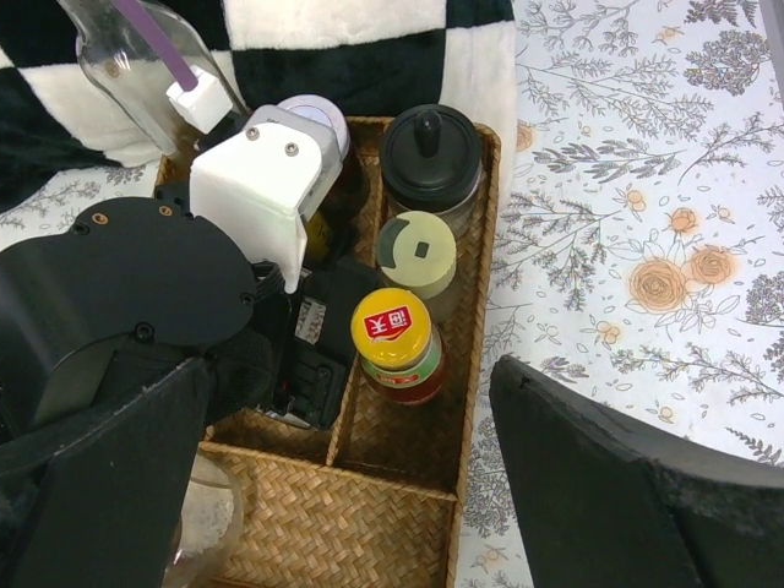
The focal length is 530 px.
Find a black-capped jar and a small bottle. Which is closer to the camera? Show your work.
Black-capped jar: pixel (433, 141), depth ≈ 30.4 cm
Small bottle: pixel (399, 346), depth ≈ 24.2 cm
Depths: 24.2 < 30.4
Closer: small bottle
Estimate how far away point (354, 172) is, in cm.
38.1
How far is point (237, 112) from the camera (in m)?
0.246
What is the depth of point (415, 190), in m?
0.316
